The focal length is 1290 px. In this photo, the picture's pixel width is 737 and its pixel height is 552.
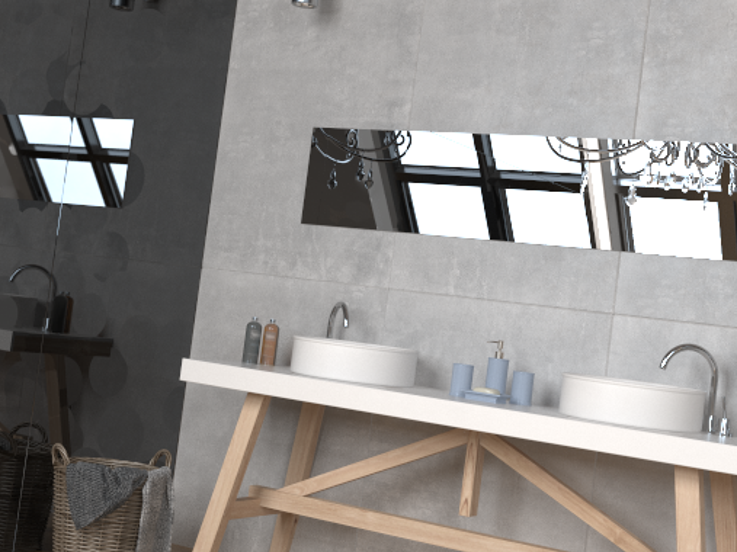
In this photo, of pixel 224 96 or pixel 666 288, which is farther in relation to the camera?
pixel 224 96

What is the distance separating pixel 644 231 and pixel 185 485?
6.86 feet

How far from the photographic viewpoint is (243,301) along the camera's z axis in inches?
200

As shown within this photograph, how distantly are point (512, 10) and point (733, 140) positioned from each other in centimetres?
94

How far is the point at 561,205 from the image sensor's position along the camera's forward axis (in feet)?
14.6

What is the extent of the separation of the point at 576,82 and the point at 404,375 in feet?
3.86

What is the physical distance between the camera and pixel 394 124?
481 centimetres

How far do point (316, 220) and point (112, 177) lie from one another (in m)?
0.79

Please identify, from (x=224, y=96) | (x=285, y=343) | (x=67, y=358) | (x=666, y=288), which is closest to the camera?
(x=666, y=288)

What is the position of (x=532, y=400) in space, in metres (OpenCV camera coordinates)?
(0.56, 0.43, 4.44)

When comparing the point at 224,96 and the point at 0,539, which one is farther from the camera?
the point at 224,96

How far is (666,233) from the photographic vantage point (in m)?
4.25

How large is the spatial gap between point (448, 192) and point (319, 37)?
0.87m

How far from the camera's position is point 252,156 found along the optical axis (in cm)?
512

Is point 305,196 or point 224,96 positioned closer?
point 305,196

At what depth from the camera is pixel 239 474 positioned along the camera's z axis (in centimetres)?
443

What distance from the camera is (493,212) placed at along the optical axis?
180 inches

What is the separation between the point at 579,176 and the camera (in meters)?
4.42

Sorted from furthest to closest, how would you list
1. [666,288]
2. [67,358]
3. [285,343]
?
[285,343] → [67,358] → [666,288]

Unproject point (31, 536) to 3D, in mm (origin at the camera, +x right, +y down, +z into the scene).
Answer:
(-1176, 909, 4503)

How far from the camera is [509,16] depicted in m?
4.61

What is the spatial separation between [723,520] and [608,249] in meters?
0.96

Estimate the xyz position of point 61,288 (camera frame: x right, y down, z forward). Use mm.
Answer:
(-1076, 43, 4514)
